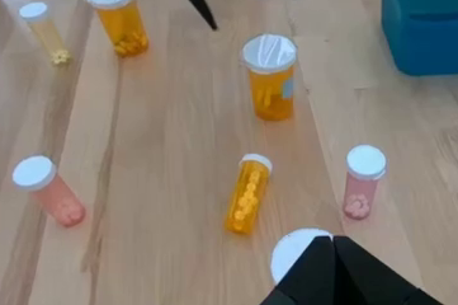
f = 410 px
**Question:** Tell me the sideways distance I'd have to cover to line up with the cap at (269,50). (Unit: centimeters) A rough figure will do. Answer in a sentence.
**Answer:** The left/right displacement of the cap at (269,50) relative to the tool tip is 3 cm left.

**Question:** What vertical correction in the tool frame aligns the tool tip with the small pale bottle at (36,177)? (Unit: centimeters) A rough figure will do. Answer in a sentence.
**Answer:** The up/down offset of the small pale bottle at (36,177) from the tool axis, in the tool frame, is 4 cm down.

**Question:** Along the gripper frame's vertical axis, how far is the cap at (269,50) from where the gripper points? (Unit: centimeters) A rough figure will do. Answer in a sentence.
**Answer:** The TCP, moving up or down in the gripper's frame to center on the cap at (269,50), needs to go 4 cm up.

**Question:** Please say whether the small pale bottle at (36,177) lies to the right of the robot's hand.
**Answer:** No.

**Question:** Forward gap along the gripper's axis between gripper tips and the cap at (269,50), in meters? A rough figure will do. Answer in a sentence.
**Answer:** To be level with the cap at (269,50), the gripper must still advance 0.27 m.

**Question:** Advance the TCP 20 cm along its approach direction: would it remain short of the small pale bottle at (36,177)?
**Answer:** No.

